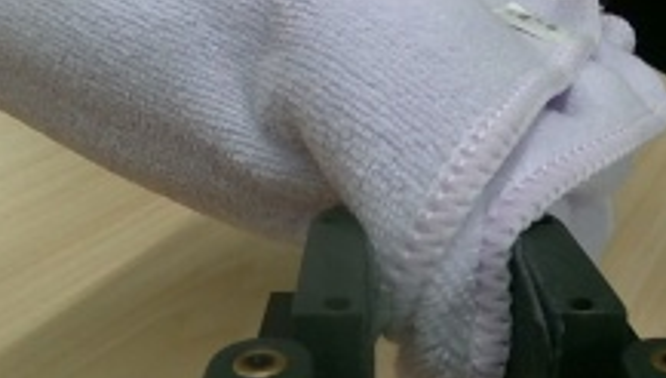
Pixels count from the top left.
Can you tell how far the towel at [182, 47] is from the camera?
That's 11.2 centimetres.
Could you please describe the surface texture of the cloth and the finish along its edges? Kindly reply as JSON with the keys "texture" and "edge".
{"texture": "fine ribbed lines", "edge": "overlock-style stitching"}
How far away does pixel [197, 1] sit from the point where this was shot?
Close to 11.2 centimetres.
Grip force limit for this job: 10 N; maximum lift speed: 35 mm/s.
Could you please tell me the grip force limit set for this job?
10 N
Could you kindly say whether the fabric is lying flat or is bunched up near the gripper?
The fabric is bunched and folded near the gripper.
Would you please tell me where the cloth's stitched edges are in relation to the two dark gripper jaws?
Between the two jaws
